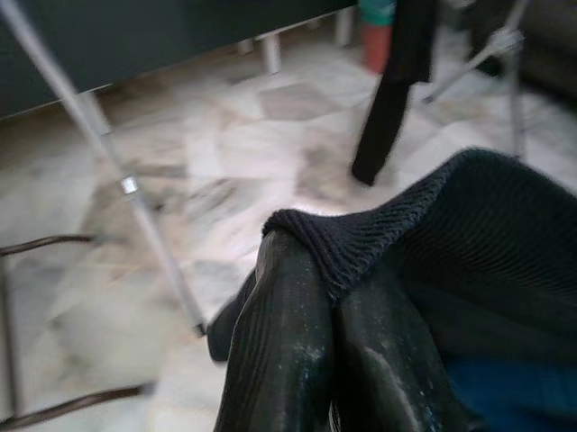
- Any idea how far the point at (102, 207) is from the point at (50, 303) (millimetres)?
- 303 millimetres
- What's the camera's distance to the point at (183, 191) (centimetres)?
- 108.9 centimetres
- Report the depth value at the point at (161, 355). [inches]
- 31.3 inches
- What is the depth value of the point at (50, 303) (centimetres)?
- 86.8 centimetres
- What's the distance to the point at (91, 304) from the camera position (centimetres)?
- 86.3 centimetres
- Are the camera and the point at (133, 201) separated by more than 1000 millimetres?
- no
